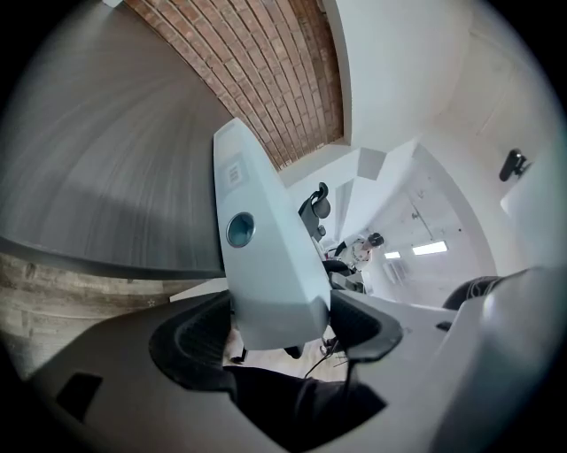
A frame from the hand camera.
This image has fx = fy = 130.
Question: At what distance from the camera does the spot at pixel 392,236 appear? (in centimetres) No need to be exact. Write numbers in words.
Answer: three hundred ninety-five centimetres

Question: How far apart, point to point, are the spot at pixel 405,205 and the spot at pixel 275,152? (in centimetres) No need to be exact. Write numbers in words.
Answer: three hundred fifty-two centimetres

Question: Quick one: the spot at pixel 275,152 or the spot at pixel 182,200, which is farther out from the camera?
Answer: the spot at pixel 275,152

